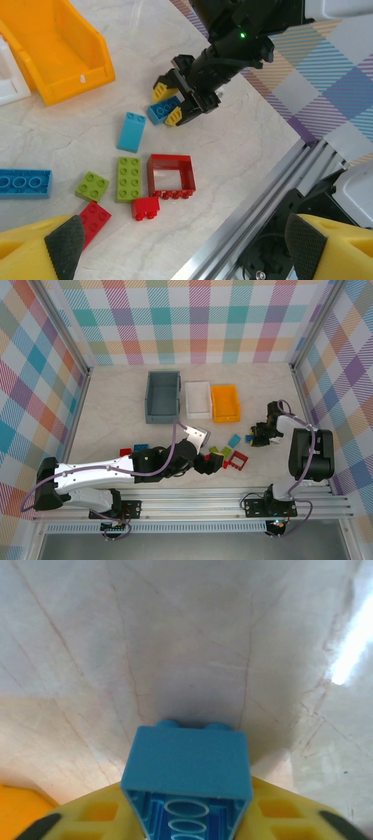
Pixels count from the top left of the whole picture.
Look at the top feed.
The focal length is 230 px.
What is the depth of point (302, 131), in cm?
60.8
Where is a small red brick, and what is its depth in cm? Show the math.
Position in the image: (146, 208)
Edges: (131, 211), (160, 206)
Size in the image = √((160 − 131)² + (211 − 206)²) = 29 px
True size ≈ 3.8 cm
Depth = focal length × true size / size in the image = 230 × 3.8 / 29 = 30.1 cm
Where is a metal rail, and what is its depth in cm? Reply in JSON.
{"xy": [256, 204], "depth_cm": 41.7}
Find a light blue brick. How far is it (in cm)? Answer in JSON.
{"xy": [131, 131], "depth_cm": 35.1}
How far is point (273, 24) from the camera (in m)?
0.24
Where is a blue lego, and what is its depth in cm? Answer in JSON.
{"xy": [160, 110], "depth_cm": 40.1}
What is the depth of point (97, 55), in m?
0.38
